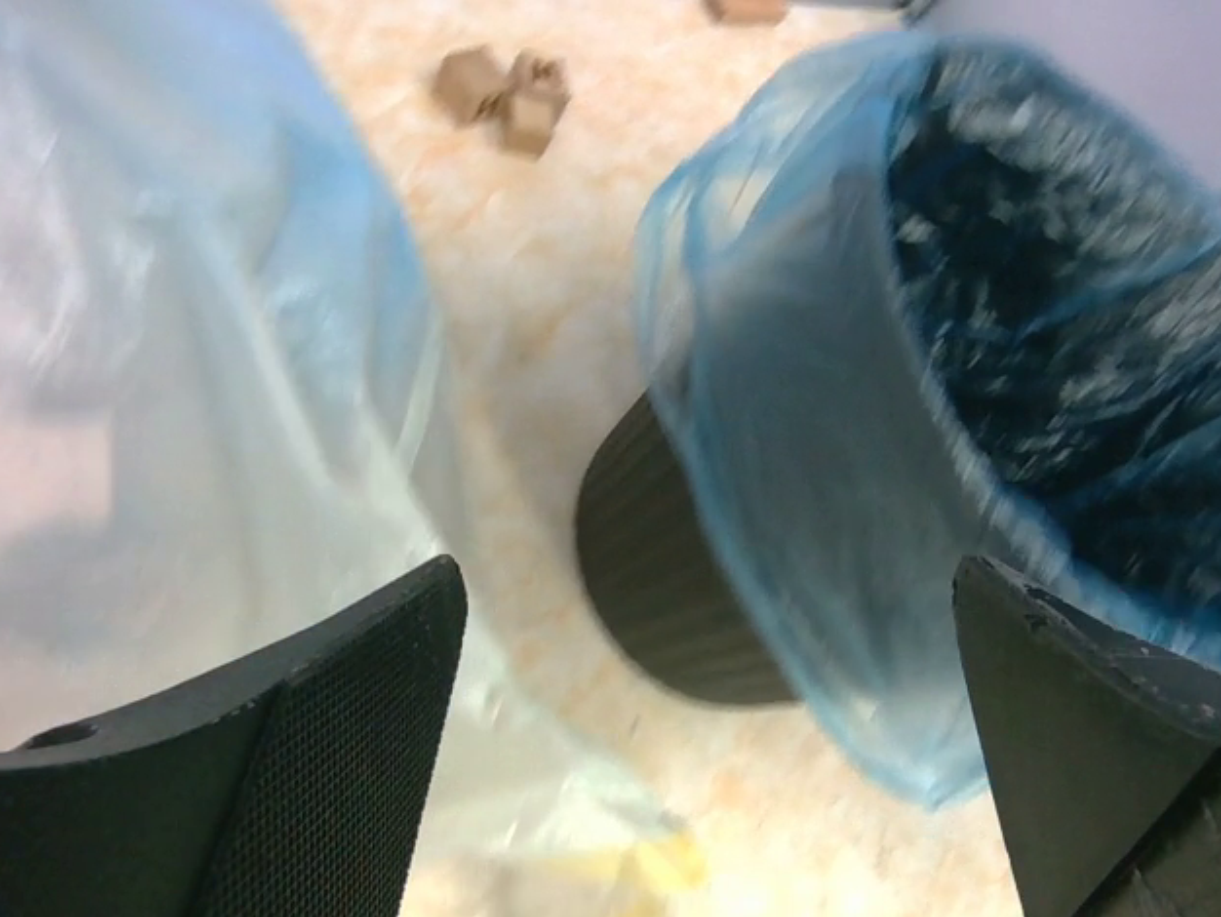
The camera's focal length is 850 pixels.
Since the blue trash bag seen at (x=968, y=346) won't move, the wooden block seen at (x=469, y=86) must go to the right in the image to meet it.
The way the blue trash bag seen at (x=968, y=346) must go, vertically in the frame, to land at the wooden block seen at (x=469, y=86) is up.
